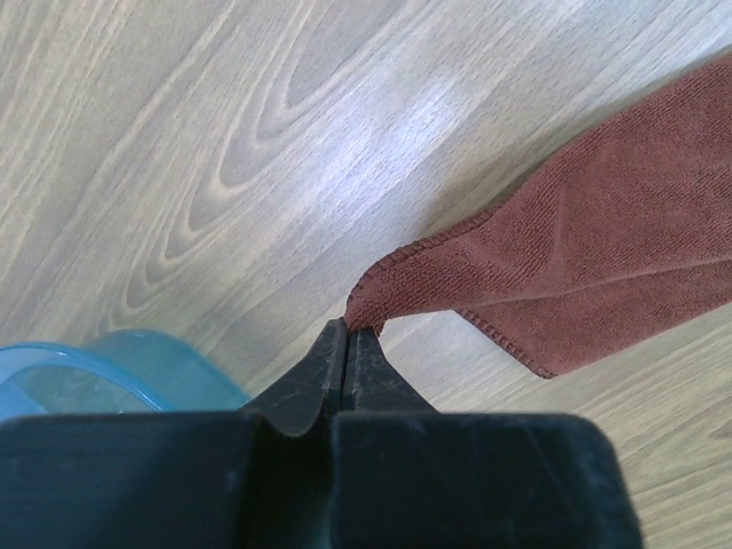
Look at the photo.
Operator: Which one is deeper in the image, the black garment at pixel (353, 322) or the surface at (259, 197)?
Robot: No black garment in view
Operator: How far away from the viewer does the surface at (708, 96) sit, in meters?
Robot: 0.174 meters
